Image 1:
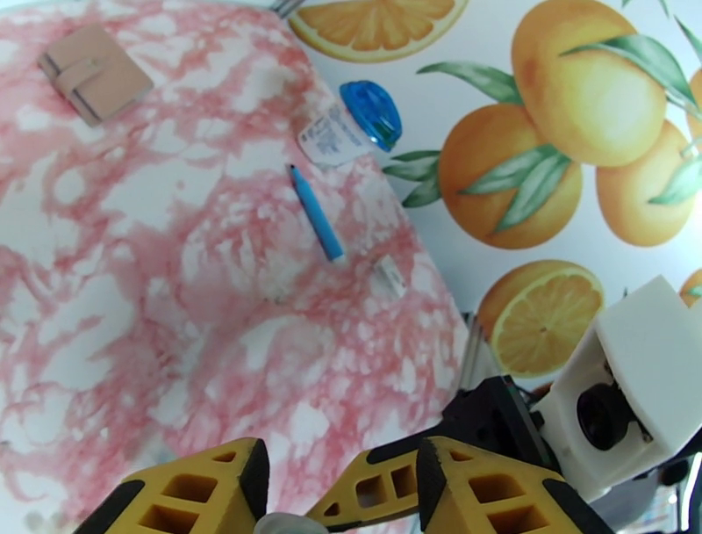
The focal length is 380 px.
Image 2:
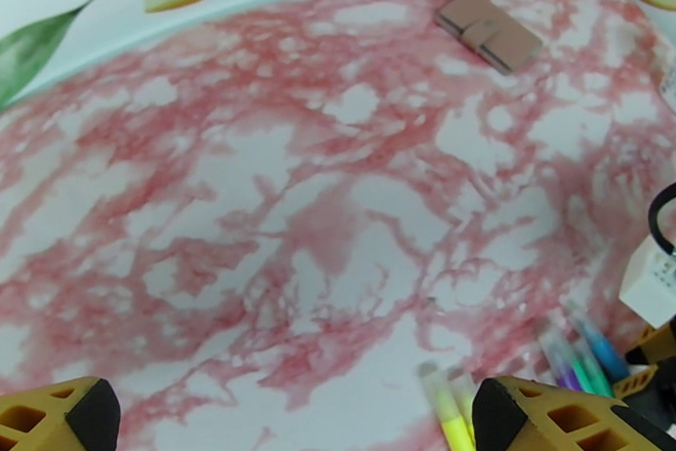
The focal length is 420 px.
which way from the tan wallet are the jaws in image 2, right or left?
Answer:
left
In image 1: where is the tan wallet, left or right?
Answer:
left
